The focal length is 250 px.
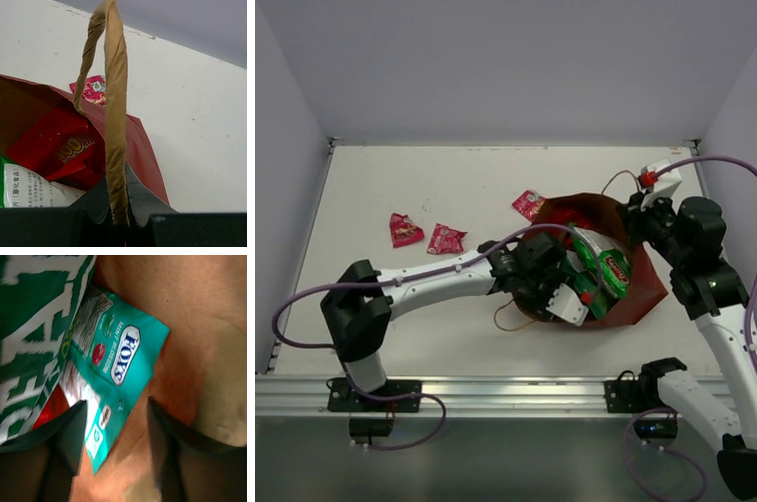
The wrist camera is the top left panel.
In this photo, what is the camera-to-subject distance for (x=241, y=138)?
1.614 feet

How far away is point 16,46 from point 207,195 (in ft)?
1.726

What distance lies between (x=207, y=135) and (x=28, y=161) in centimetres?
35.1

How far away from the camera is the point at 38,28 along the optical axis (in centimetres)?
61.1

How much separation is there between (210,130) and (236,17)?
258 mm

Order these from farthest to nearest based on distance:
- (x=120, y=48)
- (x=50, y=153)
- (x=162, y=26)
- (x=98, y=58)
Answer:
(x=162, y=26), (x=98, y=58), (x=50, y=153), (x=120, y=48)

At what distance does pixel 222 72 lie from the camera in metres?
0.574

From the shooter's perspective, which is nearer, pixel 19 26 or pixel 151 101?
pixel 151 101

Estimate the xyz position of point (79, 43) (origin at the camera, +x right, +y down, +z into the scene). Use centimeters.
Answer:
(-10.6, -19.2, 59.5)

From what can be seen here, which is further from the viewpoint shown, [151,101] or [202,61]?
[202,61]

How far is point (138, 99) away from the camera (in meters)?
0.524

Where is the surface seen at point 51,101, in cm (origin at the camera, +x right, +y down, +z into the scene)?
(-7.7, -2.4, 26.4)

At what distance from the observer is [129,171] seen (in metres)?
0.123

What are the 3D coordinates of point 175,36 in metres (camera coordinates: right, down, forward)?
(0.132, -0.220, 0.629)

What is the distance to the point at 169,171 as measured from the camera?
17.80 inches

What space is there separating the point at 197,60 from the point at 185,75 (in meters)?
0.058

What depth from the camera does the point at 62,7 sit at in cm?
65.4

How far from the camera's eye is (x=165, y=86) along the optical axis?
54.6 cm

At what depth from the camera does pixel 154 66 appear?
1.874ft

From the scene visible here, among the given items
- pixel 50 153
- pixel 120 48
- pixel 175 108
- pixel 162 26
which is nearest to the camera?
pixel 120 48

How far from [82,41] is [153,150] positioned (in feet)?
1.043

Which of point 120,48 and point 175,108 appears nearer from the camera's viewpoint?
point 120,48

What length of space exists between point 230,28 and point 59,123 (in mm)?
479
